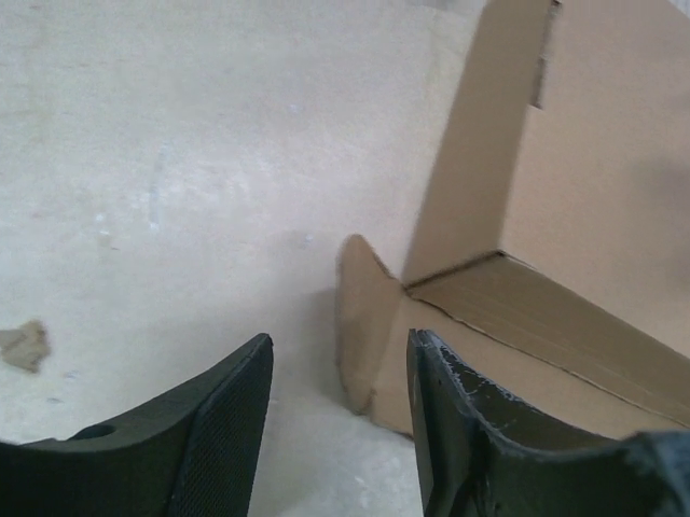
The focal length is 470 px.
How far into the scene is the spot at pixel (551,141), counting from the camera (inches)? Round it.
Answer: About 6 inches from the camera.
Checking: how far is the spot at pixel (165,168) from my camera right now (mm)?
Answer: I'd estimate 173 millimetres.
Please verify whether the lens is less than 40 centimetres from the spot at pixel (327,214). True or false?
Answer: true
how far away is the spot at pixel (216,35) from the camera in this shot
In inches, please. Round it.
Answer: The camera is 8 inches from the spot at pixel (216,35).
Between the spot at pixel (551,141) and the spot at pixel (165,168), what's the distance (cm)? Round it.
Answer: The distance is about 14 centimetres.
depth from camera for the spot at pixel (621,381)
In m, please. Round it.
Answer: Approximately 0.20 metres.
